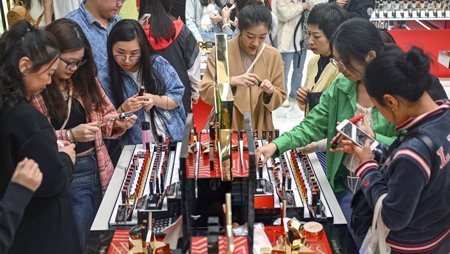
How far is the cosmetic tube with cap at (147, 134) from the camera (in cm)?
253.3
